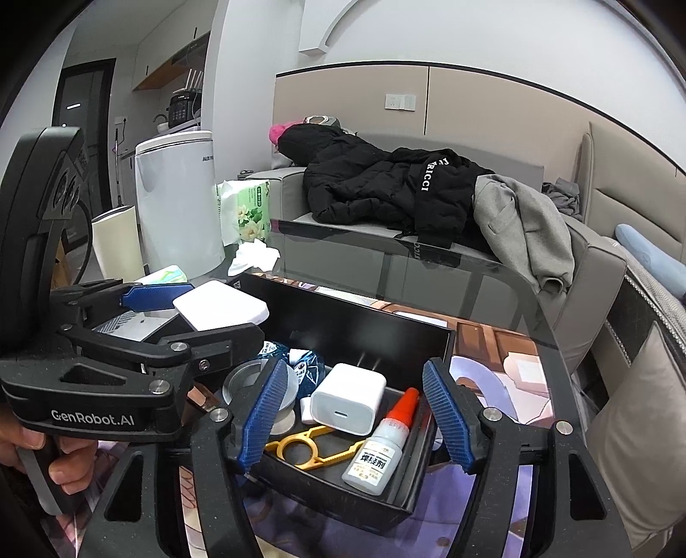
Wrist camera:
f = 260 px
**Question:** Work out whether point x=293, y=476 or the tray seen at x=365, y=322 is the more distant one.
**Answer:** The tray seen at x=365, y=322

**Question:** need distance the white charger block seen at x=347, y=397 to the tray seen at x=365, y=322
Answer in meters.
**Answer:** 0.053 meters

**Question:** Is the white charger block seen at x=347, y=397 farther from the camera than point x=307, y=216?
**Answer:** No

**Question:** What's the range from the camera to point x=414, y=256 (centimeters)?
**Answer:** 46.9 centimeters

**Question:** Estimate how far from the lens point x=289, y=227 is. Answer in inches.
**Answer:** 22.5 inches

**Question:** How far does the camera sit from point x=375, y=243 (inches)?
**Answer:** 20.3 inches

